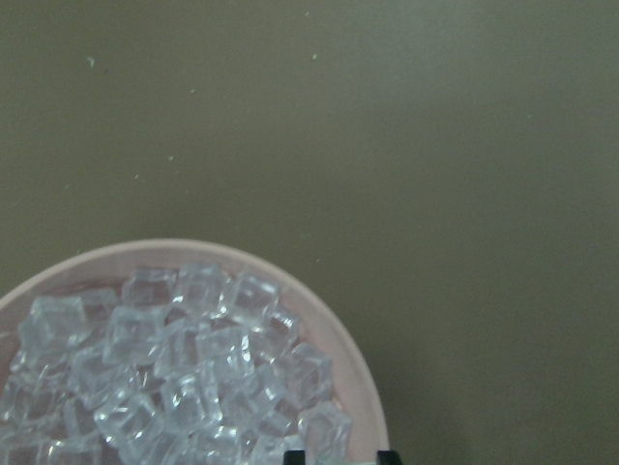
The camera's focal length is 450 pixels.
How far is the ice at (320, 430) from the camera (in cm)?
23.4
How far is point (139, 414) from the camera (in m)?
0.22
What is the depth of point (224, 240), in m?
0.30
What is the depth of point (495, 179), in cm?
34.3
